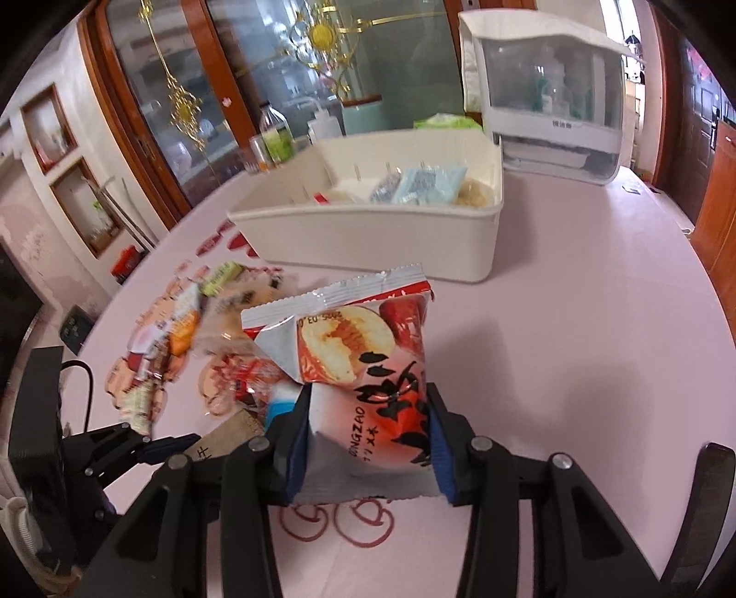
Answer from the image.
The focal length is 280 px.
The pink table @ (598, 322) is at a depth of 0.19 m.
In camera coordinates, the red-and-white bun pack @ (364, 364) has a depth of 0.10 m.
The 3D distance between the red-and-white bun pack @ (364, 364) and the cream bin @ (377, 239) comes to 0.17 m.
